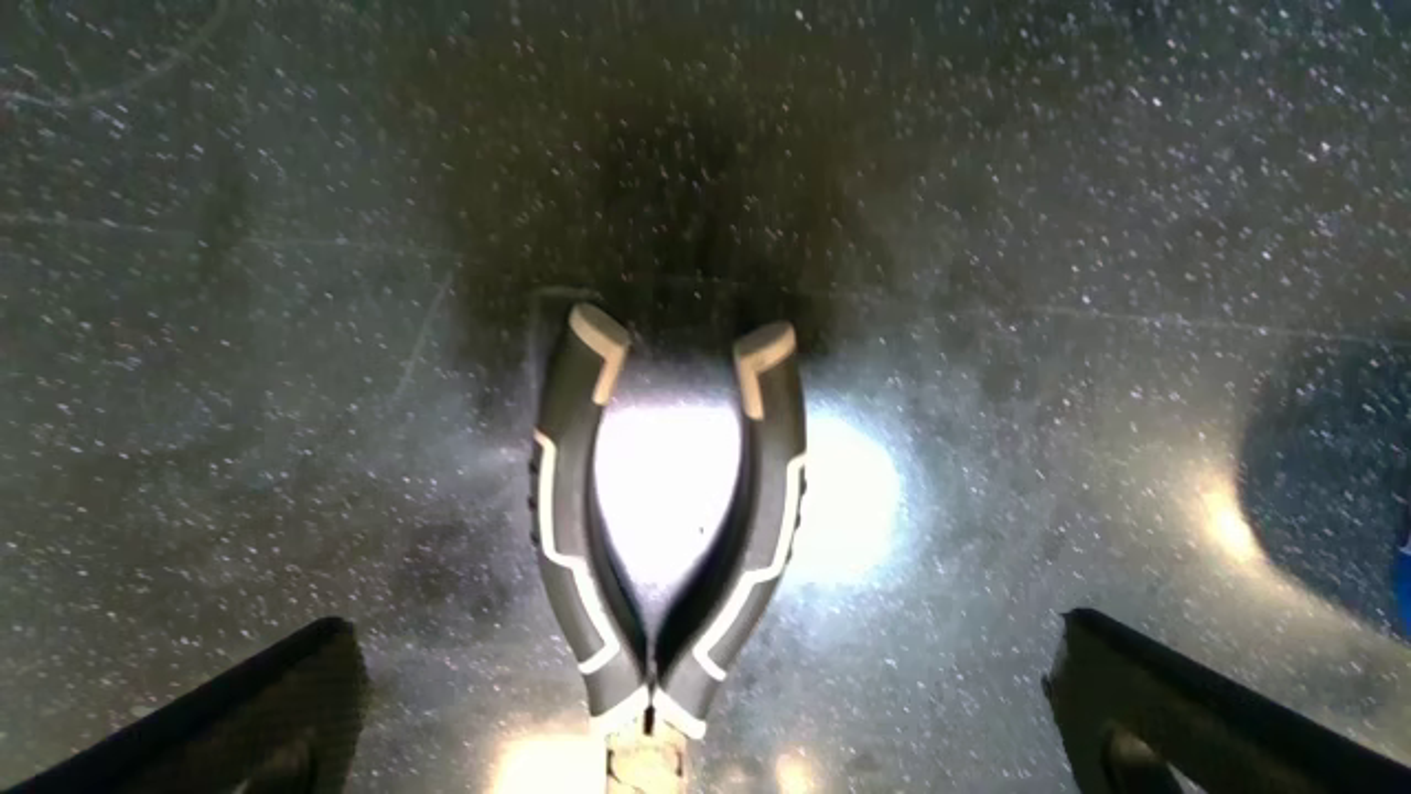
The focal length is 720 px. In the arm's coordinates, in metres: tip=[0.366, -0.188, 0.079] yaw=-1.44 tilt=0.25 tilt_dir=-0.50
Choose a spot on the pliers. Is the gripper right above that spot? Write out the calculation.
Pliers: at (567, 512)
Spot straight below the gripper: (667, 479)
Offset right in the image ~ -0.021 m
Offset up in the image ~ 0.000 m
Image right, in the arm's axes = (cos(yaw), sin(yaw)) = (cos(-1.44), sin(-1.44)) = (0.130, -0.991)
Image up, in the arm's axes = (-sin(yaw), cos(yaw)) = (0.991, 0.130)
Move = offset right * image right + offset up * image up = -0.021 * (0.130, -0.991) + 0.000 * (0.991, 0.130) = (-0.003, 0.021) m
Target = tip + move = (0.366, -0.188) + (-0.003, 0.021) = (0.363, -0.167) m
Distance to move = sqrt((-0.003)**2 + 0.021**2) = 0.021 m
Lined up (within 0.02 m)? 0.021 >= 0.02, so no
